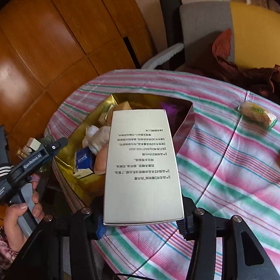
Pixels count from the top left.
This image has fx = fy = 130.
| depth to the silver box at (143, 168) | 8.9 centimetres |
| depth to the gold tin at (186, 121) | 23.1 centimetres |
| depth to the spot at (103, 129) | 30.0 centimetres |
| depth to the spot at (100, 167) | 24.7 centimetres |
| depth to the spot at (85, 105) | 55.7 centimetres |
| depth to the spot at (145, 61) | 114.4 centimetres |
